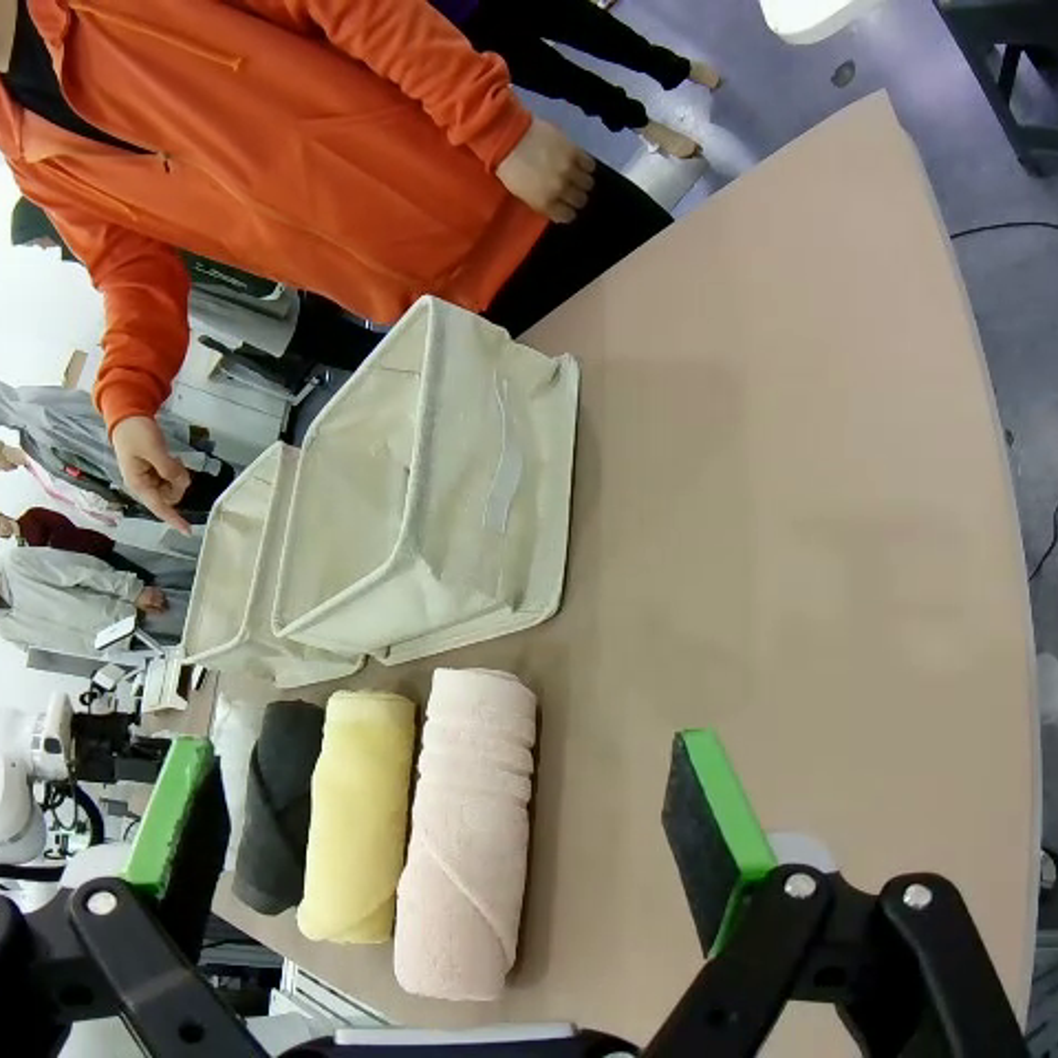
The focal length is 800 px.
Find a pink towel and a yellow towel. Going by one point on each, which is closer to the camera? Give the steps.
Pink towel: at (463, 880), depth ≈ 46.1 cm
Yellow towel: at (369, 726), depth ≈ 63.9 cm
Compare the depths: 46.1 < 63.9
Closer: pink towel
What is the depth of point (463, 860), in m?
0.466
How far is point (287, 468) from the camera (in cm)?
78.9
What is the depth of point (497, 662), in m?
0.597
